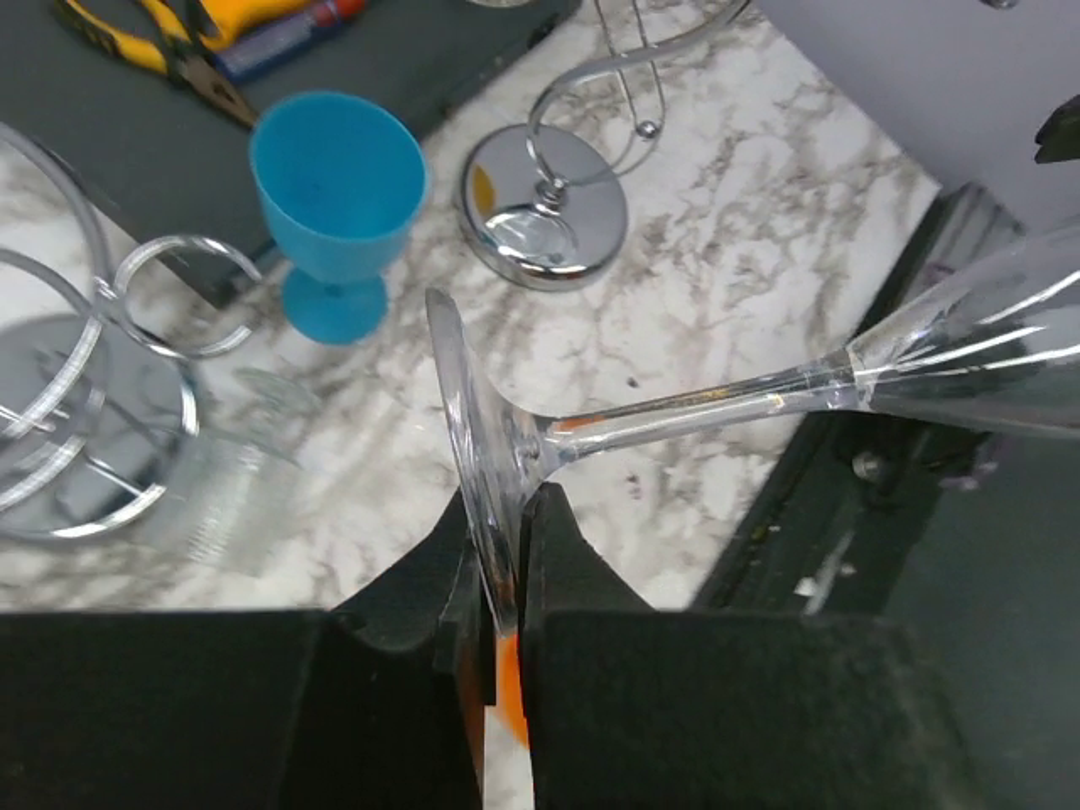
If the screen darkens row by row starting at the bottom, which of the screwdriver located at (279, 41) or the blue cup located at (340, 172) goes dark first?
The blue cup

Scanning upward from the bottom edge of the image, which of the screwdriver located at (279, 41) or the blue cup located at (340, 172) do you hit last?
The screwdriver

